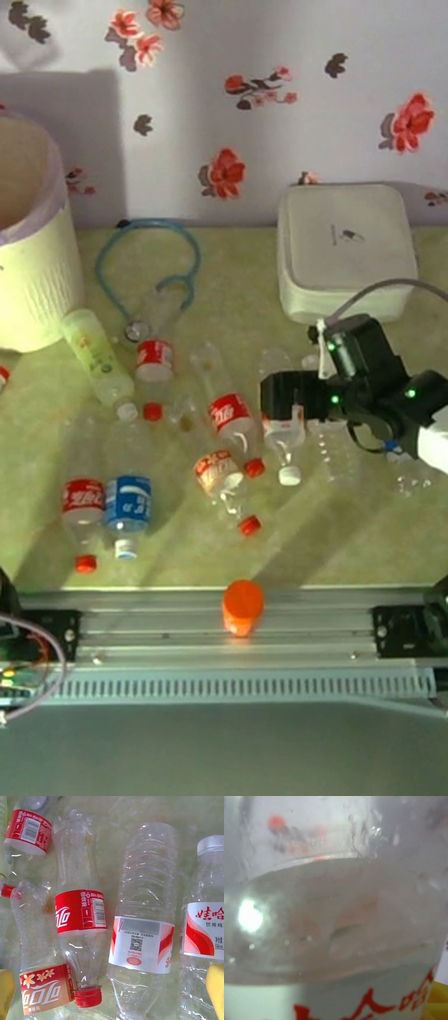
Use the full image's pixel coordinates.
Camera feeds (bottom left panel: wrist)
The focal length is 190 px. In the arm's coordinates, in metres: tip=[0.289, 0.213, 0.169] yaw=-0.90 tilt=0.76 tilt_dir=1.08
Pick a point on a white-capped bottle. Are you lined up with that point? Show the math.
White-capped bottle: pixel (222, 921)
Going straight down, the gripper lands at: (146, 963)
Error right in the image ≈ 0.067 m
Error up in the image ≈ 0.035 m
Image right, in the arm's axes = (cos(yaw), sin(yaw)) = (cos(-0.90), sin(-0.90)) = (0.622, -0.783)
Image up, in the arm's axes = (-sin(yaw), cos(yaw)) = (0.783, 0.622)
Move = error right × image right + error up × image up = 0.067 × (0.622, -0.783) + 0.035 × (0.783, 0.622) = (0.069, -0.031) m
New position = tip + move = (0.289, 0.213) + (0.069, -0.031) = (0.358, 0.182) m
Length of the move = √(0.069² + (-0.031)²) = 0.076 m
Lined up (within 0.02 m)? 0.076 ≥ 0.02, so no
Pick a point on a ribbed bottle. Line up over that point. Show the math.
Ribbed bottle: pixel (147, 921)
Going straight down, the gripper lands at: (146, 963)
Error right in the image ≈ 0.003 m
Error up in the image ≈ 0.040 m
Image right, in the arm's axes = (cos(yaw), sin(yaw)) = (cos(-0.90), sin(-0.90)) = (0.622, -0.783)
Image up, in the arm's axes = (-sin(yaw), cos(yaw)) = (0.783, 0.622)
Move = error right × image right + error up × image up = 0.003 × (0.622, -0.783) + 0.040 × (0.783, 0.622) = (0.033, 0.023) m
New position = tip + move = (0.289, 0.213) + (0.033, 0.023) = (0.322, 0.236) m
Length of the move = √(0.033² + 0.023²) = 0.040 m
Lined up to begin with (within 0.02 m)? 0.040 ≥ 0.02, so no
